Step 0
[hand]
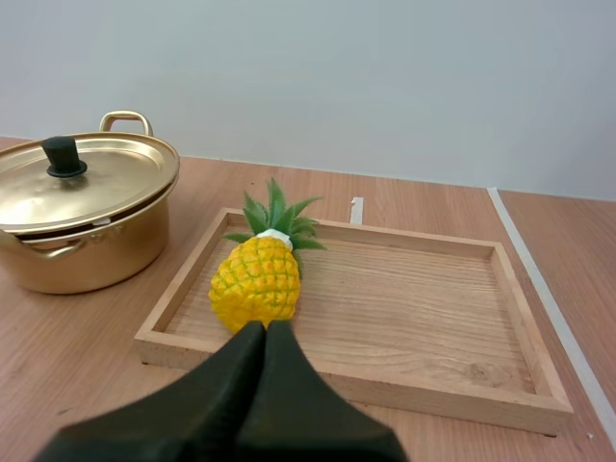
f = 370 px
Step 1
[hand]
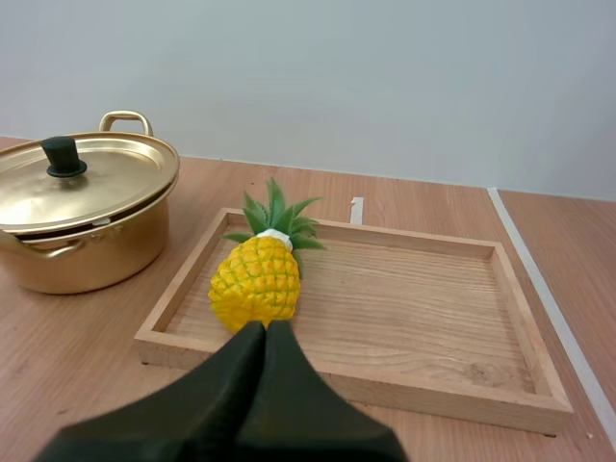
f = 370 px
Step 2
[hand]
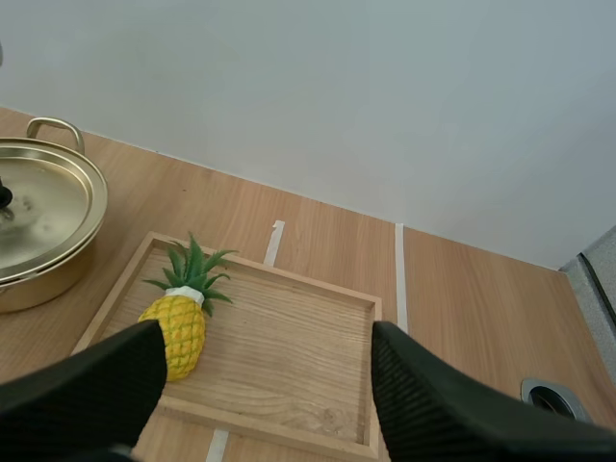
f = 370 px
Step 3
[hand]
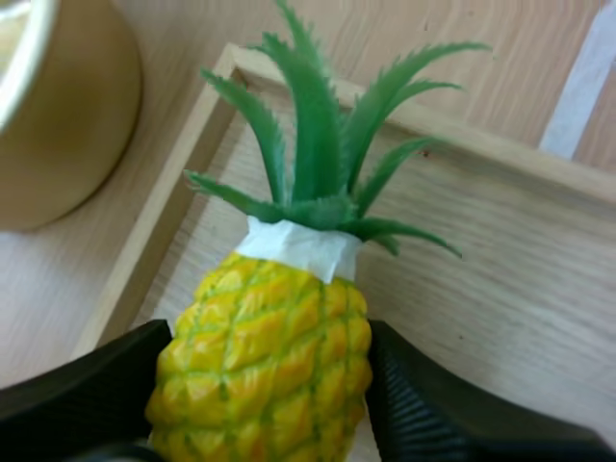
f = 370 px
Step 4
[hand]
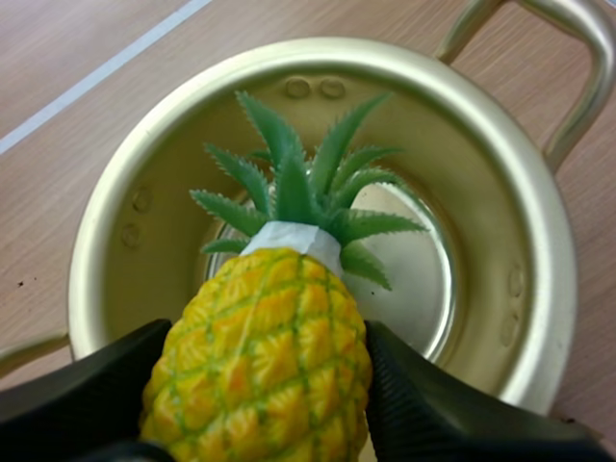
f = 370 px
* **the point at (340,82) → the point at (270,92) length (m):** 0.028
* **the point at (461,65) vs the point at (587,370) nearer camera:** point at (587,370)
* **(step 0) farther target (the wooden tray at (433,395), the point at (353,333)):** point at (353,333)
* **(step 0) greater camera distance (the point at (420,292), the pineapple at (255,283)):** point at (420,292)
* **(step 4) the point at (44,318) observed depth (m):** 0.217
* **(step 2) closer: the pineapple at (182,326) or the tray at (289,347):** pineapple
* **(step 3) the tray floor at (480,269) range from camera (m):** 0.132
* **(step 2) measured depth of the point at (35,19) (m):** 0.397
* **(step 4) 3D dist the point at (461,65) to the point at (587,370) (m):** 0.159
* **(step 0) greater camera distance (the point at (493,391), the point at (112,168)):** point at (112,168)
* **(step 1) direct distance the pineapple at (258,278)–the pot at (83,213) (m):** 0.137
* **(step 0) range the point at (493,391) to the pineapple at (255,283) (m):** 0.152
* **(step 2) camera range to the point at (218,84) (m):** 0.423
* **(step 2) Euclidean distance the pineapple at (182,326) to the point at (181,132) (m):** 0.281
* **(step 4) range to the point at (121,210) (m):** 0.145
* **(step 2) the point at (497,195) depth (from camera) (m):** 0.484
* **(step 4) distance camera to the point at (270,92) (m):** 0.148
